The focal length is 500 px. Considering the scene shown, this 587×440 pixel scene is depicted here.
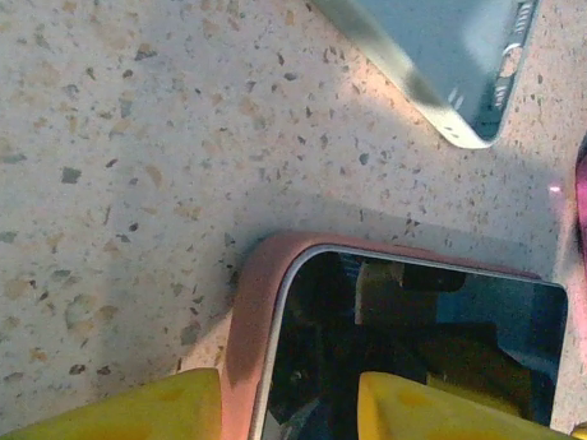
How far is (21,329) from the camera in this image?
0.08 metres

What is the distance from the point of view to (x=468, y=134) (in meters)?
0.15

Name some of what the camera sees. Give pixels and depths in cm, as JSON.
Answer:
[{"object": "pale blue-green case", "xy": [423, 13], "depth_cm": 13.7}, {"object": "pink case", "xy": [257, 293], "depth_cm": 9.7}]

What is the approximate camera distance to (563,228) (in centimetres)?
23.0

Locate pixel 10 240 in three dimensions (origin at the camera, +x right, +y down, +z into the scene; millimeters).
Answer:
(-44, 3, 75)

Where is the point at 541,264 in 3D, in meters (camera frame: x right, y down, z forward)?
(0.108, 0.019, 0.217)

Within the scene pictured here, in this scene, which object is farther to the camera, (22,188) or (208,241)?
(208,241)

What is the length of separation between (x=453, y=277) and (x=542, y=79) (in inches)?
4.45

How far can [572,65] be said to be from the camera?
8.57 inches

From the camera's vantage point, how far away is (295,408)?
3.88 inches

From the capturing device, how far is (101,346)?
87mm

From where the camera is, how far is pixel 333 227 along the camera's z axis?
0.12m

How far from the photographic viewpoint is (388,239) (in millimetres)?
140

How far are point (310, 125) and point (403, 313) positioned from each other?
0.162 ft

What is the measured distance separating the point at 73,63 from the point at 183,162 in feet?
0.08

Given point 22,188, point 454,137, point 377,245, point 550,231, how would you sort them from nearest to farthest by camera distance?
point 22,188, point 377,245, point 454,137, point 550,231

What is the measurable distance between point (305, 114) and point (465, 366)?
0.08m

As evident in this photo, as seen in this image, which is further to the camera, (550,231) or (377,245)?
(550,231)
